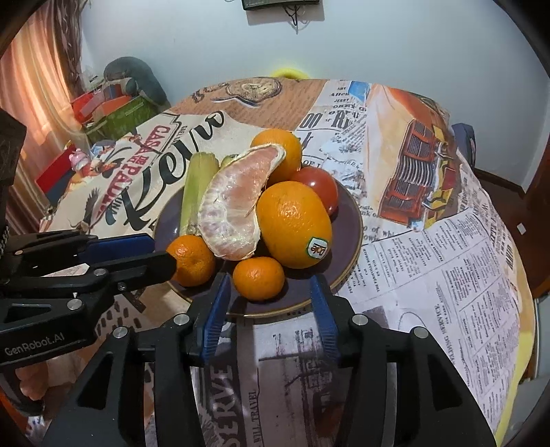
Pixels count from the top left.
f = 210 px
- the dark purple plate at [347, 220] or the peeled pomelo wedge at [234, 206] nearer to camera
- The peeled pomelo wedge.
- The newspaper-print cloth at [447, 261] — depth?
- 14.4 centimetres.
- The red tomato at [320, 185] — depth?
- 17.5 centimetres.
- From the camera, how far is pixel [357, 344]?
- 6.6 centimetres.
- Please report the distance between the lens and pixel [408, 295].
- 13.7 centimetres.
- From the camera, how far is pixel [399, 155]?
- 24.1 centimetres.
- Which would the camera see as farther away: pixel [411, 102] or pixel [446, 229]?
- Pixel [411, 102].
